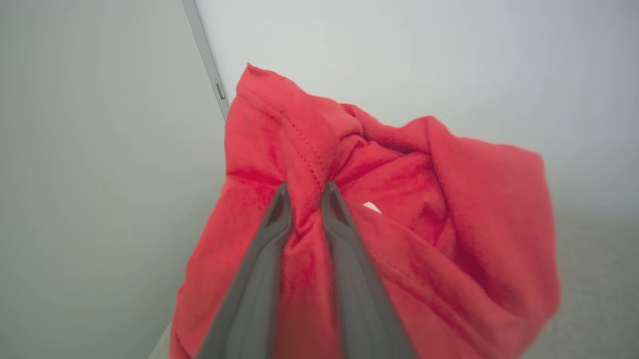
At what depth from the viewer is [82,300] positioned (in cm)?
33.9

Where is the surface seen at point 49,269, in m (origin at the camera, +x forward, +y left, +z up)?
(0.298, 0.351, -0.128)

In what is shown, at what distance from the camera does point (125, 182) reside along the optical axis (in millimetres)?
376

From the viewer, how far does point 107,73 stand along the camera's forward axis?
326 mm

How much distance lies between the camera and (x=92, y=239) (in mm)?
343

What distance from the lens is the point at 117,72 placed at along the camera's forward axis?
1.106ft

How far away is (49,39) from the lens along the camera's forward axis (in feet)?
0.862

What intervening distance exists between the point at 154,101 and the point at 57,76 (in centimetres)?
12.8

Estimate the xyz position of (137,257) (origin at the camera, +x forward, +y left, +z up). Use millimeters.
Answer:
(413, 313, -148)

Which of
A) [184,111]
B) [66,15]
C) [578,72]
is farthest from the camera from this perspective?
[184,111]

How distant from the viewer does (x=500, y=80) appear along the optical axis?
0.376m

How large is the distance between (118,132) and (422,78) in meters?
0.488

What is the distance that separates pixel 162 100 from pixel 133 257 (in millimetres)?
272

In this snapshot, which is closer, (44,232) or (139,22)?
(44,232)

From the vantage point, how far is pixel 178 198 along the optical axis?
478mm

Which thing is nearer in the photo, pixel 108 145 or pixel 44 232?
pixel 44 232

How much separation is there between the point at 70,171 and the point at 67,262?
0.415ft

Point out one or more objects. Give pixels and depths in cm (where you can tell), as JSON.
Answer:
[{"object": "garment", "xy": [424, 209]}, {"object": "thin vertical strip", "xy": [207, 55], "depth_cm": 47.8}]
